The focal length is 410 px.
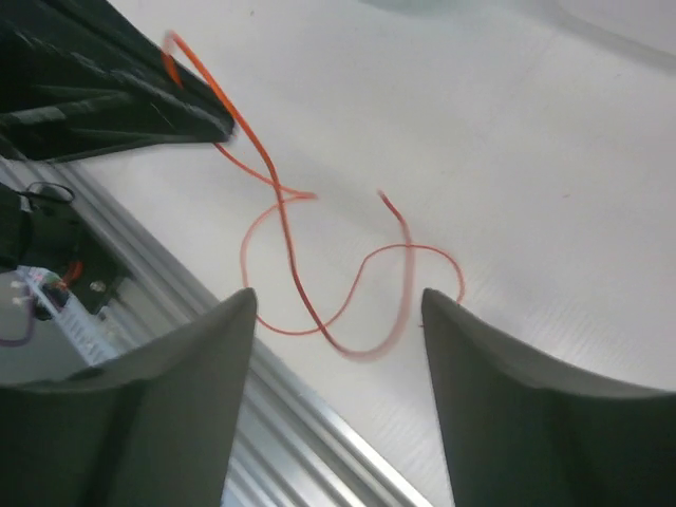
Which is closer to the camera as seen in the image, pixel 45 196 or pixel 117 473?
pixel 117 473

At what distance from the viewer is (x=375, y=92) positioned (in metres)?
0.393

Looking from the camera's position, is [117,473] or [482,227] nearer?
[117,473]

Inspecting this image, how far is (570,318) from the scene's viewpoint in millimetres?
306

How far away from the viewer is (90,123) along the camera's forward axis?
15.8 centimetres

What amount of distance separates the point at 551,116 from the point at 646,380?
21.0cm

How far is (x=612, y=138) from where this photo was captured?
31.3 cm

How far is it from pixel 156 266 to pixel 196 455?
0.411m

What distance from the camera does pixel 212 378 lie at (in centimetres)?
10.2

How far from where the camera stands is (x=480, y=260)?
336mm

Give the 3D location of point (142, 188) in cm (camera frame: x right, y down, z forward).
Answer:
(-23.6, -8.5, 49.1)

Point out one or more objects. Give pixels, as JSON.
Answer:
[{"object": "cable", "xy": [281, 196]}]

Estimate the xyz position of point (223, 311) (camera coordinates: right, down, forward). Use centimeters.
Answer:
(-3.4, 1.5, 12.1)

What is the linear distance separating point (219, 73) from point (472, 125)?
11.64 inches

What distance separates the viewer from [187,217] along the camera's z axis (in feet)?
1.500

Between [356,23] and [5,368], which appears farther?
[5,368]

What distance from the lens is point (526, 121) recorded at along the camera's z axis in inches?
13.32

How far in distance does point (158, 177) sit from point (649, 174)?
478mm
